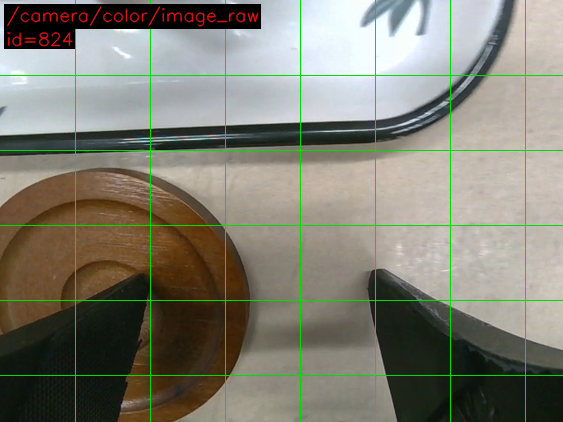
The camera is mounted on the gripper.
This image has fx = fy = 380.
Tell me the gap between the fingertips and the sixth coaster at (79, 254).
72 mm

